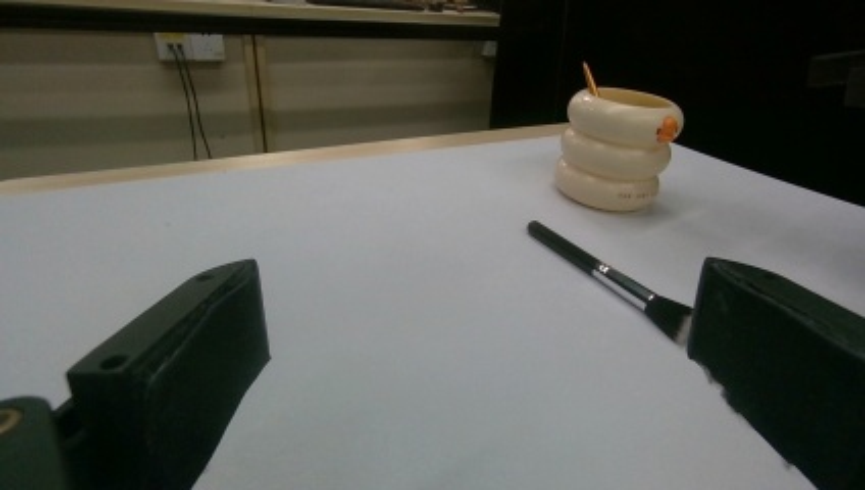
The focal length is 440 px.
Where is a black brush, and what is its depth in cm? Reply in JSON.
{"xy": [602, 276], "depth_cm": 31.1}
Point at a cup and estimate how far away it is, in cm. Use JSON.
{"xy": [619, 148], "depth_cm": 38.9}
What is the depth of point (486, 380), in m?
0.23
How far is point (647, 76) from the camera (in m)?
1.20
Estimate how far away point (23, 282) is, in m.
0.26
